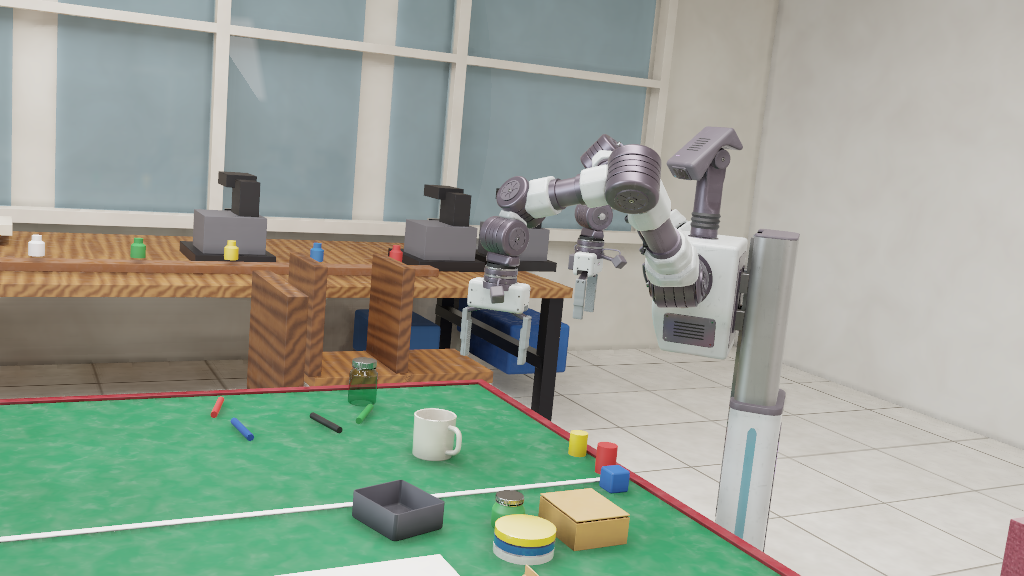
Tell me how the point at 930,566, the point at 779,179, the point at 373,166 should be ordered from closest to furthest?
the point at 930,566 → the point at 373,166 → the point at 779,179

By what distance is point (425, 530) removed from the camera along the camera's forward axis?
168.4 centimetres

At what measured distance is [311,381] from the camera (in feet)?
12.128

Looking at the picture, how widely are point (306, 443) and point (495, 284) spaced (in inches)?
23.57

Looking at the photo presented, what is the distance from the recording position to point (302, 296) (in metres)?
2.731

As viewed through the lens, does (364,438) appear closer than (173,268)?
Yes

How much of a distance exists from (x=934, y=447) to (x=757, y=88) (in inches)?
117.92

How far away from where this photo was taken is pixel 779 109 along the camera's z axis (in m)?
7.002

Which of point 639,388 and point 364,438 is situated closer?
point 364,438

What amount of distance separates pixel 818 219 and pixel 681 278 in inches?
199.84

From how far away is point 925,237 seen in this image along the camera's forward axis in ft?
19.323

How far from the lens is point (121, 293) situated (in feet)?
12.342

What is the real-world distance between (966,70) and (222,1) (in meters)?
4.205

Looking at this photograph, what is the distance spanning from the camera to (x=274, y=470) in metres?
1.918

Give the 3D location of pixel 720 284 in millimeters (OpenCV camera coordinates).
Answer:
(445, -7, 2081)

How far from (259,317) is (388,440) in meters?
1.012

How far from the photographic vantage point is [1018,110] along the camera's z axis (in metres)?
5.357

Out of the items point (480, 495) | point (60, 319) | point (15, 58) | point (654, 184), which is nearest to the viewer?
point (654, 184)

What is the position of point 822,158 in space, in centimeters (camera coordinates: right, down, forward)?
(211.2, -88.1, 663.2)

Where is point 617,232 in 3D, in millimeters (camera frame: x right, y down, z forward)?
(711, -374, 6571)

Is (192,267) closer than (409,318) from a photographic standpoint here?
No

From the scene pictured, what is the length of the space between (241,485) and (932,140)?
519.1 centimetres

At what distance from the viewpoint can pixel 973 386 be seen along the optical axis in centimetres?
559.3
